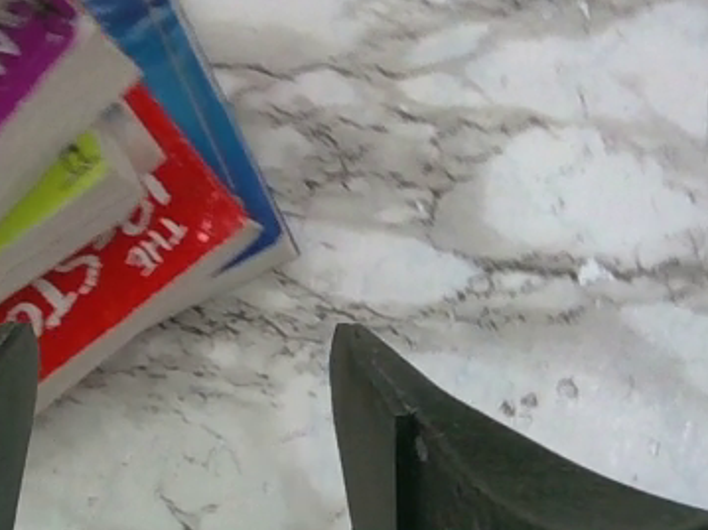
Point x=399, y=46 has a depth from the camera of 0.301 meters.
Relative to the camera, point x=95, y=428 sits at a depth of 0.278 meters.
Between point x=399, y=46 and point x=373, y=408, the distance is 0.214 meters.
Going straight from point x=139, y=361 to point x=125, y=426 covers 0.022 meters.
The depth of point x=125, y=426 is 0.278 meters.
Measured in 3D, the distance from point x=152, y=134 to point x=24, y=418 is 0.132 meters.
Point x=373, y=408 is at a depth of 0.110 meters.
